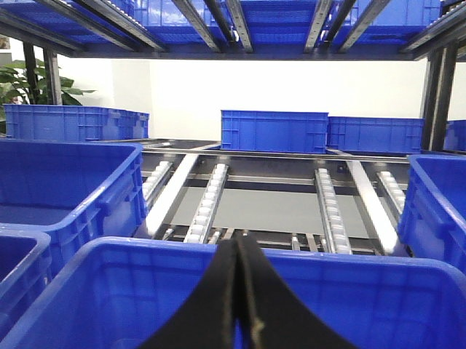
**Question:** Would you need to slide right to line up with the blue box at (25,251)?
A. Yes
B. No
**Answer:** B

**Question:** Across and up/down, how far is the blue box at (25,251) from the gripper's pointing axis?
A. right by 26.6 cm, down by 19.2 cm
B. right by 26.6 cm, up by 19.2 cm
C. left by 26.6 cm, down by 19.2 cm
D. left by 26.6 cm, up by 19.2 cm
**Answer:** C

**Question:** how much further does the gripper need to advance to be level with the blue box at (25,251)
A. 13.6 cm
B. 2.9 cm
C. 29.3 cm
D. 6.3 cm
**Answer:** C

